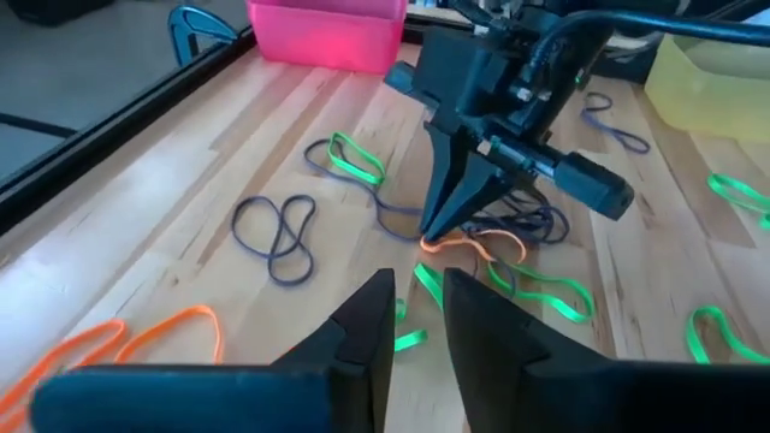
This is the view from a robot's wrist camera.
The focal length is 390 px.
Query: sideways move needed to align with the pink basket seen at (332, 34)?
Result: 0.075 m left
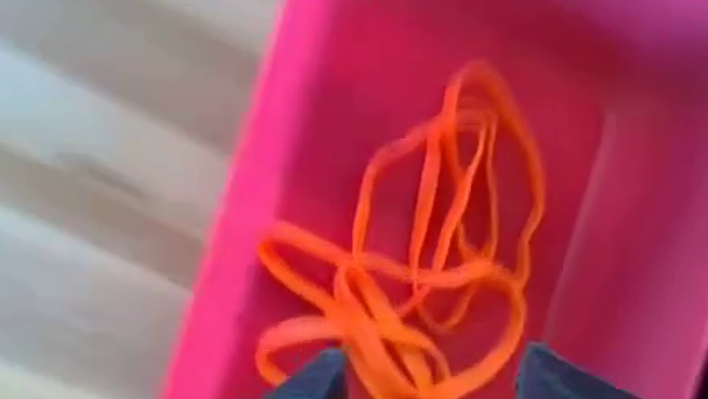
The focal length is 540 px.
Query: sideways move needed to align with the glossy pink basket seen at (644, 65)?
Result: 0.073 m right
